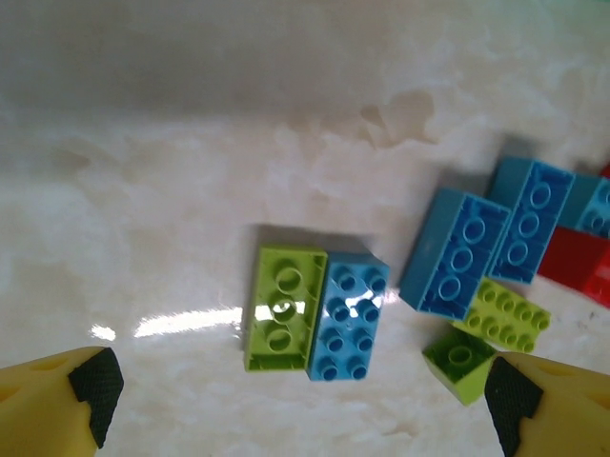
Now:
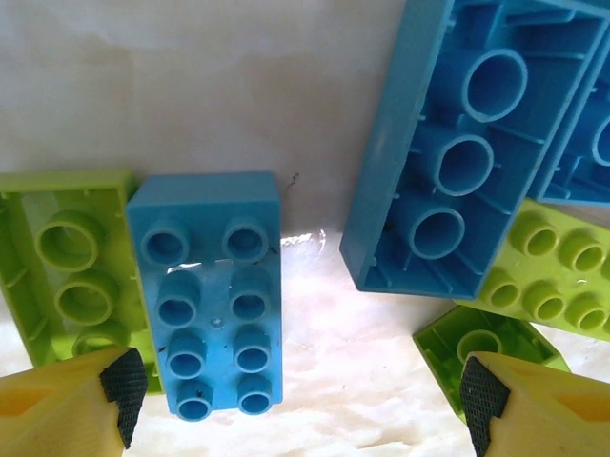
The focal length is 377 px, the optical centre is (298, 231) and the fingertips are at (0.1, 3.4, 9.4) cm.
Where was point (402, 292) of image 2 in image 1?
[432, 316]
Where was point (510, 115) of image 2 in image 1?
[479, 242]
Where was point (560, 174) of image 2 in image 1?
[496, 266]
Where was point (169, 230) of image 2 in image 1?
[351, 276]
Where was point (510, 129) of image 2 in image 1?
[479, 247]
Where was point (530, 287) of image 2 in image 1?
[485, 319]
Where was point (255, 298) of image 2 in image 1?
[376, 312]
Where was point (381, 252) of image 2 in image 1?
[424, 296]
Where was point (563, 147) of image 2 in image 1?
[498, 255]
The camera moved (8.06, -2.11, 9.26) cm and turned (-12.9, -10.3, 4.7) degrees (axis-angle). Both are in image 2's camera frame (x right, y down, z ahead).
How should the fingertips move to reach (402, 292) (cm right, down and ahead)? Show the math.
Same point in image 1: (432, 316)
Lens distortion: small
Without the rotation = (432, 316) rotated by (12.9, 10.3, -4.7) degrees = (514, 218)
Parallax in x = 514 - 402 = 112 px
Pixels from centre = 514 - 298 = 216 px
Depth = (focal length * move right - pixels from centre * move ahead) / parallax = (377 * 8.06 - 216 * 9.26) / 112 = (3038.62 - 2000.16) / 112 = 1038.46 / 112 = 9.3 cm
Right of the camera = (x - centre x) * depth / focal length = (402 - 298) * 9.3 / 377 = 2.6 cm
Down from the camera = (y - centre y) * depth / focal length = (292 - 231) * 9.3 / 377 = 1.5 cm
Offset = (right, down, depth) - fingertips = (2.6, 1.5, 9.3) - (0.1, 3.4, 9.4) = (2.5, -1.9, -0.1) cm
Would closing now pinch that exact spot? maybe
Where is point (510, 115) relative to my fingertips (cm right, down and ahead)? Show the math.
Same point in image 1: (479, 242)
Lens distortion: small
Without the rotation = (479, 242) rotated by (12.9, 10.3, -4.7) degrees = (574, 132)
Parallax in x = 574 - 510 = 64 px
Pixels from centre = 574 - 298 = 276 px
Depth = (focal length * move right - pixels from centre * move ahead) / parallax = (377 * 8.06 - 276 * 9.26) / 64 = (3038.62 - 2555.76) / 64 = 482.86 / 64 = 7.5 cm
Right of the camera = (x - centre x) * depth / focal length = (510 - 298) * 7.5 / 377 = 4.2 cm
Down from the camera = (y - centre y) * depth / focal length = (115 - 231) * 7.5 / 377 = -2.3 cm
Offset = (right, down, depth) - fingertips = (4.2, -2.3, 7.5) - (0.1, 3.4, 9.4) = (4.1, -5.7, -1.9) cm
Would closing now pinch that exact spot? no
